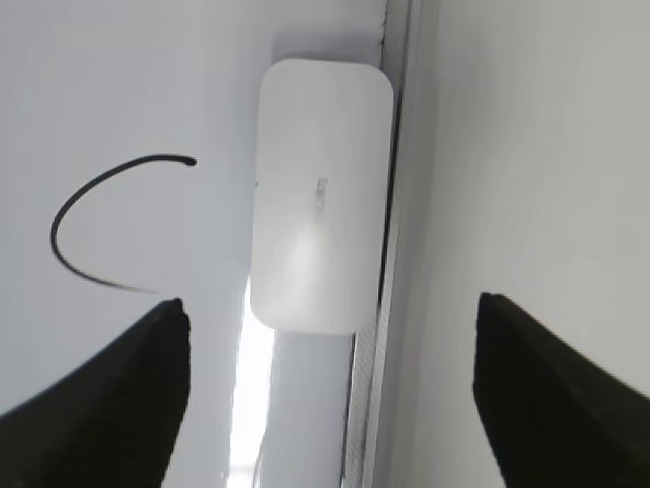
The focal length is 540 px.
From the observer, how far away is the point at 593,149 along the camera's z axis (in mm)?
284

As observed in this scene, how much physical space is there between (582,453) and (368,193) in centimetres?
20.5

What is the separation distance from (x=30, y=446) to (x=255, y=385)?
236 mm

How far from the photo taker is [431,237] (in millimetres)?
291

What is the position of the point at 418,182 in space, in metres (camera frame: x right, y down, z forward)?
(0.050, -0.033, 0.286)

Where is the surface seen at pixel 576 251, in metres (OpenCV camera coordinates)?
(0.137, 0.004, 0.293)

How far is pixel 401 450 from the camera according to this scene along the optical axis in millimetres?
312

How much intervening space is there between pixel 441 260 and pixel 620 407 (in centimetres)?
21.7

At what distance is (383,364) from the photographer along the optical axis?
0.296 metres

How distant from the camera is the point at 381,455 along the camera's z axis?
31.3cm

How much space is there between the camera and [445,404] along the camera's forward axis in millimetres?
308

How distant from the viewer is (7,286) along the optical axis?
0.950 ft

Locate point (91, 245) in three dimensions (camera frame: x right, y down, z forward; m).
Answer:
(-0.122, 0.000, 0.286)

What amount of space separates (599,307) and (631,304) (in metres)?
0.018

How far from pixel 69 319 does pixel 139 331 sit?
219mm

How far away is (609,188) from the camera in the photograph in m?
0.287

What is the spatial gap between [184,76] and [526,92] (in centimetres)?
17.7

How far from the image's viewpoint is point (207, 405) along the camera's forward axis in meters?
0.300
